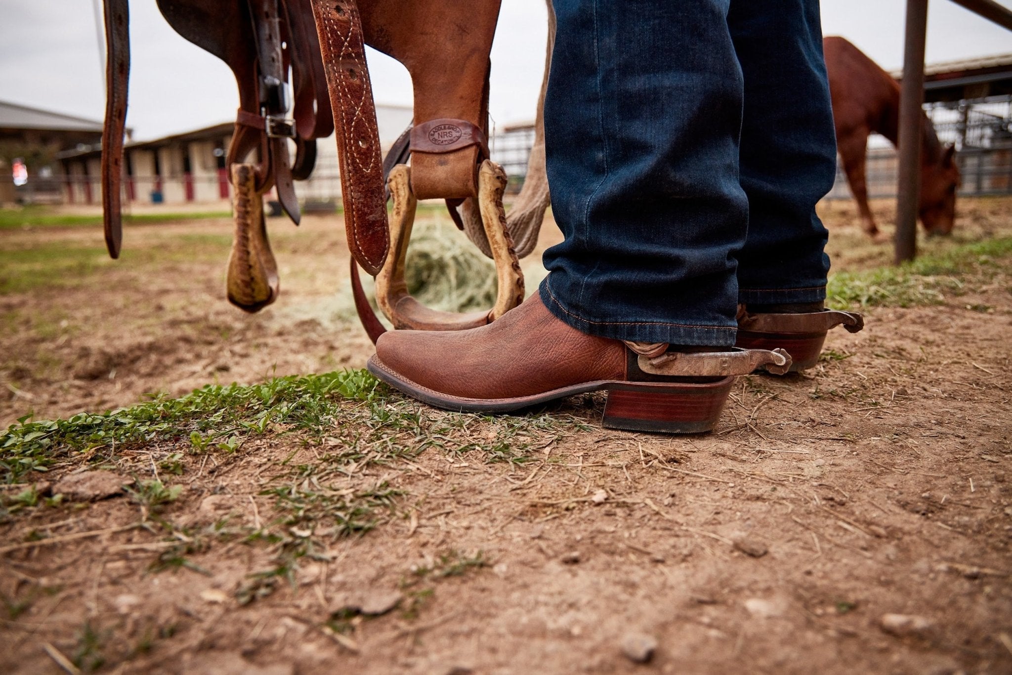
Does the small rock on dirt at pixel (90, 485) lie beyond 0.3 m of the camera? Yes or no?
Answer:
Yes.
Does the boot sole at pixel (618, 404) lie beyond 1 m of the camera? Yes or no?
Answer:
No.
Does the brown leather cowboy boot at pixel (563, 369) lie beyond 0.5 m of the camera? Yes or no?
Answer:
Yes.
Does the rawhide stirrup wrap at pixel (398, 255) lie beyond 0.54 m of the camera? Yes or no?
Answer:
Yes.
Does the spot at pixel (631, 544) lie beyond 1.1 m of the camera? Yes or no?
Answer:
No.
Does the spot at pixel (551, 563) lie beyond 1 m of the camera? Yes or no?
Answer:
No.
